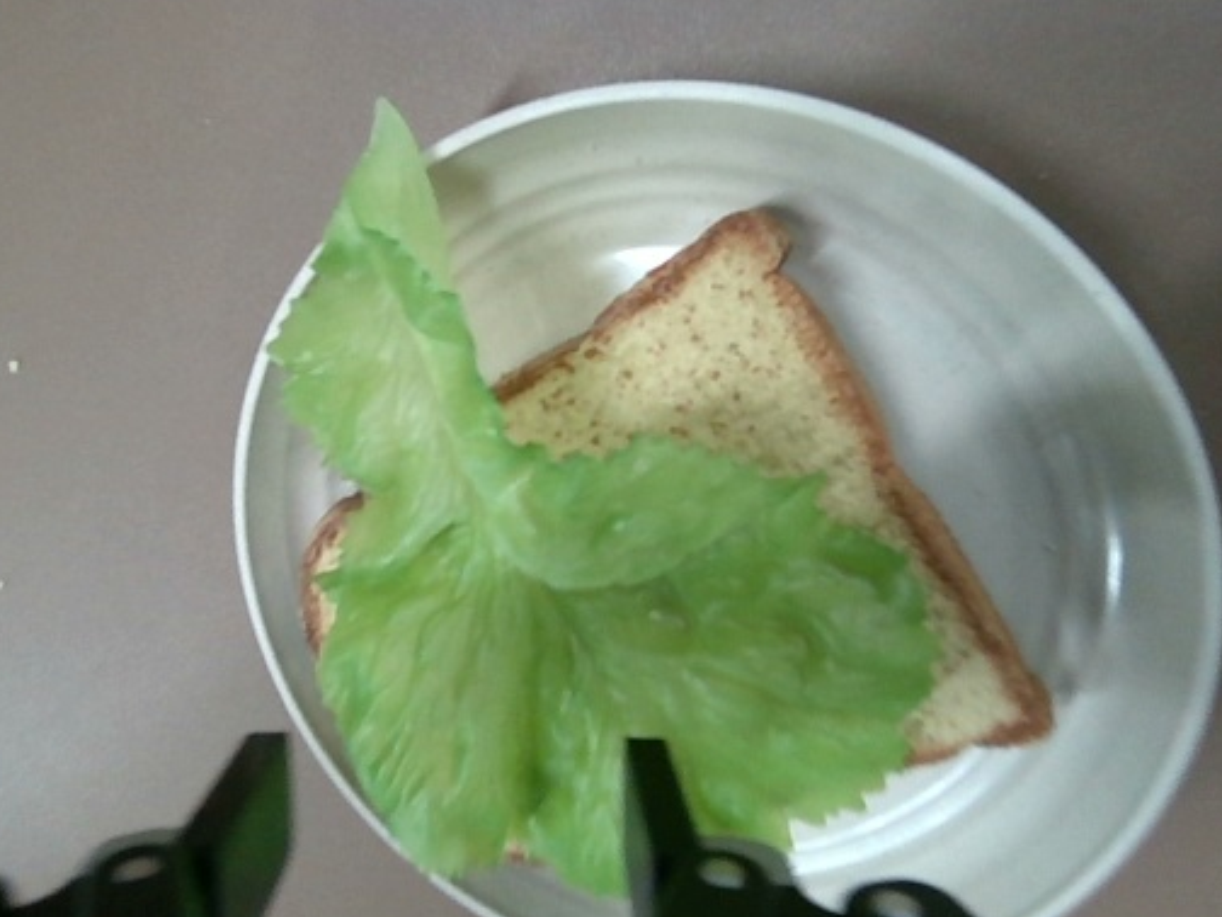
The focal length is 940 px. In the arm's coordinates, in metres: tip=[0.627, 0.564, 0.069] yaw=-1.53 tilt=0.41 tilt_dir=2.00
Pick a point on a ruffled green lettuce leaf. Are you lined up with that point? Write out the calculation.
Ruffled green lettuce leaf: at (566, 610)
Where the gripper would land: (508, 718)
Offset right in the picture ≈ 0.010 m
Offset up in the picture ≈ 0.022 m
Picture right, in the arm's axes = (cos(yaw), sin(yaw)) = (cos(-1.53), sin(-1.53)) = (0.041, -0.999)
Picture up, in the arm's axes = (-sin(yaw), cos(yaw)) = (0.999, 0.041)
Move = offset right · picture right + offset up · picture up = 0.010 · (0.041, -0.999) + 0.022 · (0.999, 0.041) = (0.022, -0.009) m
Target = tip + move = (0.627, 0.564) + (0.022, -0.009) = (0.649, 0.555) m
Length of the move = √(0.022² + (-0.009)²) = 0.024 m
Lined up (within 0.02 m)? 0.024 ≥ 0.02, so no
